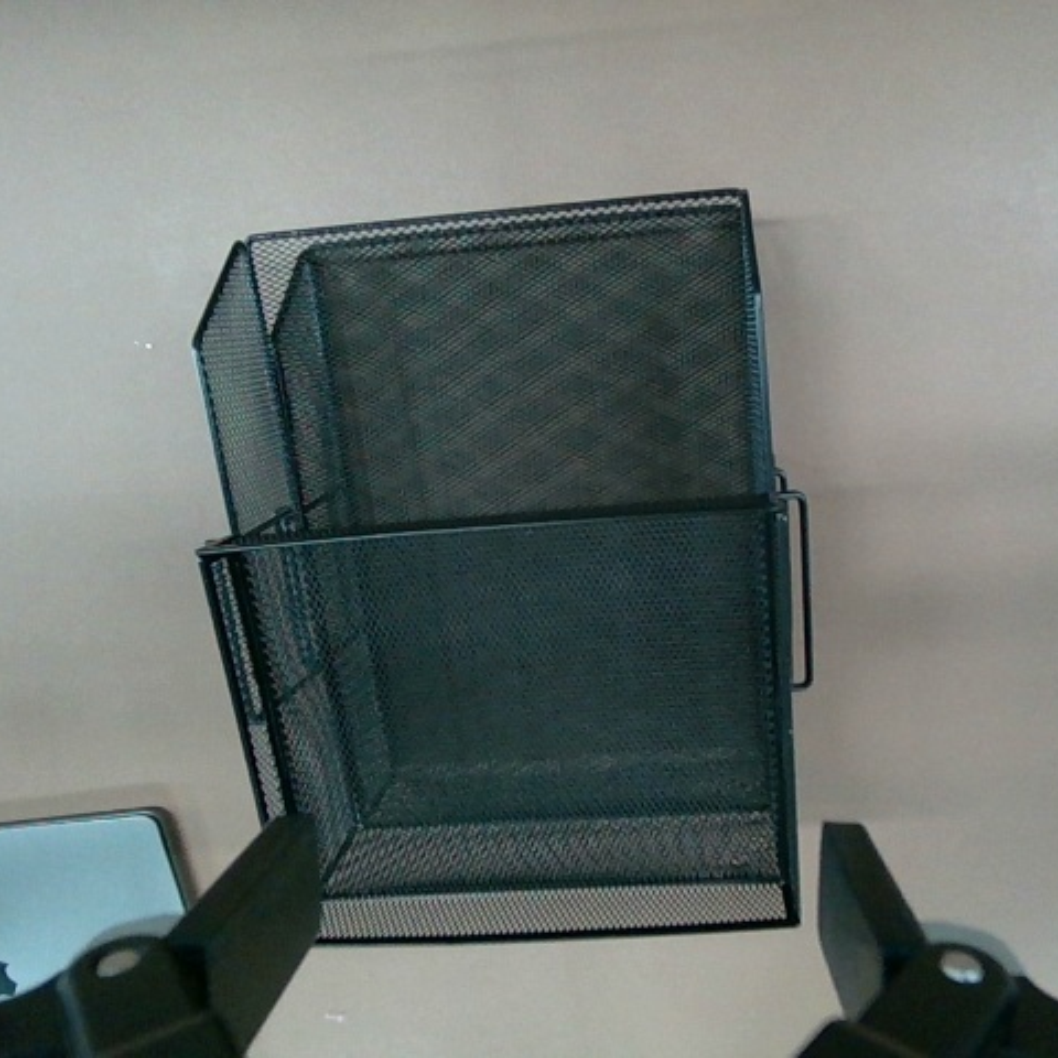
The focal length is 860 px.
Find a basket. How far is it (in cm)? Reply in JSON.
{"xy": [499, 578], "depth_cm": 51.2}
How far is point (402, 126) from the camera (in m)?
0.460
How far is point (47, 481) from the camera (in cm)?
51.6
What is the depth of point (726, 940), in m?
0.572
